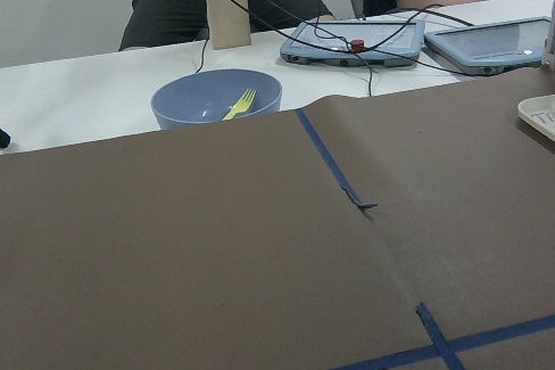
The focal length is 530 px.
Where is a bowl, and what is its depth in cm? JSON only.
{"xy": [201, 97], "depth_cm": 85.9}
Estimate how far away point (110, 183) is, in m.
0.580
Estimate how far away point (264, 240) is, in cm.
47.5
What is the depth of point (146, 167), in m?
0.604
